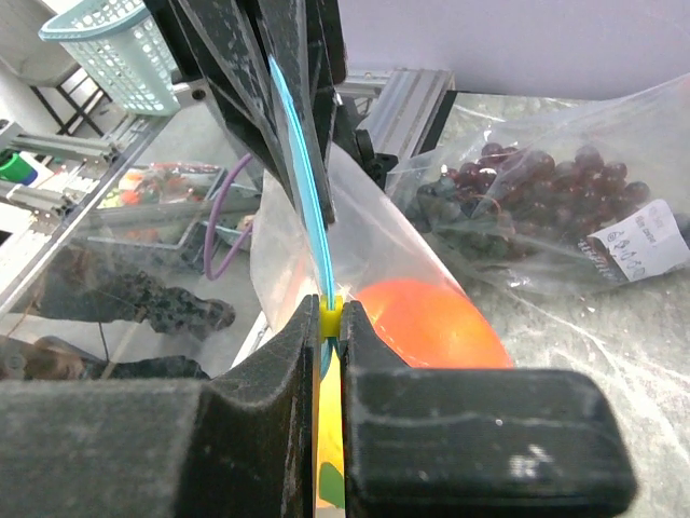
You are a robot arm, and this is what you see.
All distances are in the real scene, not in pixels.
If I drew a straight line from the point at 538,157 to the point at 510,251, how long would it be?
9.0cm.
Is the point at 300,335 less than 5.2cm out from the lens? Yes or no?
No.
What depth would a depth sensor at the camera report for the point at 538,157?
33.5cm.
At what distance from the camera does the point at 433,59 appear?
64.4cm.
